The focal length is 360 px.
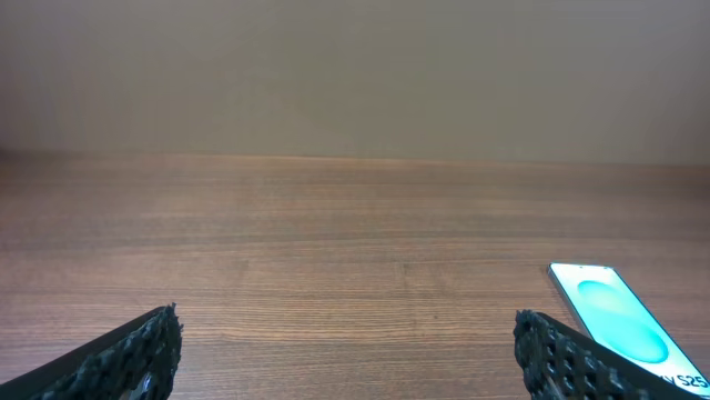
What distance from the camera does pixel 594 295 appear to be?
1.150 feet

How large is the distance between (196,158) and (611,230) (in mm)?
628

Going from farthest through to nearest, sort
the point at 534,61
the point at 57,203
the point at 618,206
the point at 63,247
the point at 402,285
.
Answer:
the point at 534,61 → the point at 618,206 → the point at 57,203 → the point at 63,247 → the point at 402,285

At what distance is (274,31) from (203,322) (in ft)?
1.38

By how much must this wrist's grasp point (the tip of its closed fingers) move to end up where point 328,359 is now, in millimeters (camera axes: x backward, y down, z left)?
(-188, 91, 20)

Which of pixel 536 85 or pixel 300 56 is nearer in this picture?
pixel 300 56

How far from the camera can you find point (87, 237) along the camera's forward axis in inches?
15.91

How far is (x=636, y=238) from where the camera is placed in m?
0.45

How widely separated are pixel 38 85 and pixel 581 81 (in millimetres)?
867

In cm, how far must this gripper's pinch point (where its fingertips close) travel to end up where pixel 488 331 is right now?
26.3

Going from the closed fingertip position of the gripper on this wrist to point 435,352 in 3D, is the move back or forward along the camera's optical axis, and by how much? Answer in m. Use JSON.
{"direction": "forward", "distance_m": 0.198}

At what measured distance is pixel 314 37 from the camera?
53.6cm

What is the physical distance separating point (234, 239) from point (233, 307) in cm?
10.7

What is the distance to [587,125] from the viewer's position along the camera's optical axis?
62.5cm

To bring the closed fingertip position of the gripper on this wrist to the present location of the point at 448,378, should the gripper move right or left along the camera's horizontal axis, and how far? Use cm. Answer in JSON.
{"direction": "right", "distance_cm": 7.2}

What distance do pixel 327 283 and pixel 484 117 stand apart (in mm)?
418

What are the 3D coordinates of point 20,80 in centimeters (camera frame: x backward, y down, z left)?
(-55.1, -18.6, 51.9)

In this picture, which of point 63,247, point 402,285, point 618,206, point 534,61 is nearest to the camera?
point 402,285

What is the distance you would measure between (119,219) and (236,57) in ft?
0.94

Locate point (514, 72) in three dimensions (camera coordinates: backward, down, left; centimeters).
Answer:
(-57.4, -20.6, -25.4)

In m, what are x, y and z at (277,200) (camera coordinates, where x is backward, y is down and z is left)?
(-0.495, -0.001, 0.107)

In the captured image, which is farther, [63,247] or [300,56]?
[300,56]

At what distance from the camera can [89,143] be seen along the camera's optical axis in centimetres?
60.5

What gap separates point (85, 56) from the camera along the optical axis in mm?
537

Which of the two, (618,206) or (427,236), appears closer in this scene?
(427,236)

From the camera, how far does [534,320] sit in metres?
0.09

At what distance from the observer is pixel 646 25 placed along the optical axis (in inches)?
21.46
